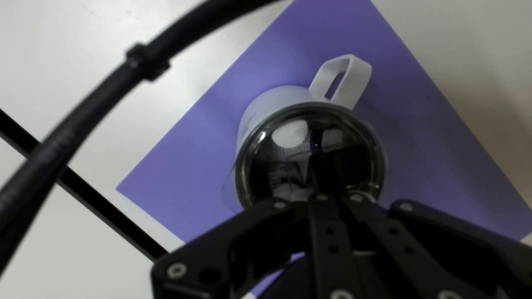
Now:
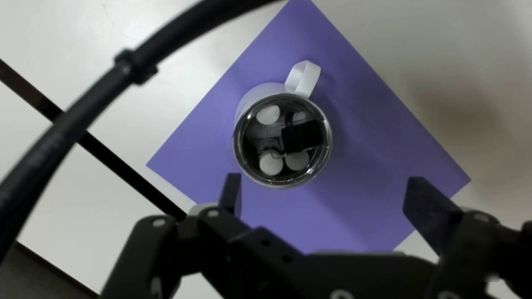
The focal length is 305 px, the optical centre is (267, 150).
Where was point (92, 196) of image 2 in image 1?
[46, 229]
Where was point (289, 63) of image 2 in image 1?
[314, 60]
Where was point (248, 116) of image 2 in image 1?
[261, 136]
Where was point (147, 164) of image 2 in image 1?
[118, 187]
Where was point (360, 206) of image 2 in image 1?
hidden
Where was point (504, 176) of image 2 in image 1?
out of view
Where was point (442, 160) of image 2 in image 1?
[507, 195]
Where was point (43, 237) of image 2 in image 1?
out of view
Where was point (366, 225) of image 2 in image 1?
hidden
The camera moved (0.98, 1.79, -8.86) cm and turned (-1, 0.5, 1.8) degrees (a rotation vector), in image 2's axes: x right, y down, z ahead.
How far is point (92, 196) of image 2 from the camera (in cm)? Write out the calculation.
Match in image 1: (46, 229)
Lens distortion: small
Corrected for the turn = (46, 229) rotated by (1, -0.5, -1.8) degrees = (45, 231)
Shift in x = 45 - 92 = -47 px
Pixels from centre = 45 - 267 = -222 px
Depth = (focal length * move right - pixels from centre * move ahead) / shift = (305 * 0.98 - (-222) * (-8.86)) / (-47) = (298.9 - 1966.92) / (-47) = -1668.02 / (-47) = 35.5 cm
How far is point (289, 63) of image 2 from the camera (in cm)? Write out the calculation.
Match in image 1: (314, 60)
Lens distortion: small
Corrected for the turn = (314, 60) rotated by (1, -0.5, -1.8) degrees = (309, 53)
Shift in x = 309 - 289 = 20 px
Pixels from centre = 309 - 267 = 42 px
Depth = (focal length * move right - pixels from centre * move ahead) / shift = (305 * 0.98 - 42 * (-8.86)) / 20 = (298.9 - (-372.12)) / 20 = 671.02 / 20 = 33.6 cm
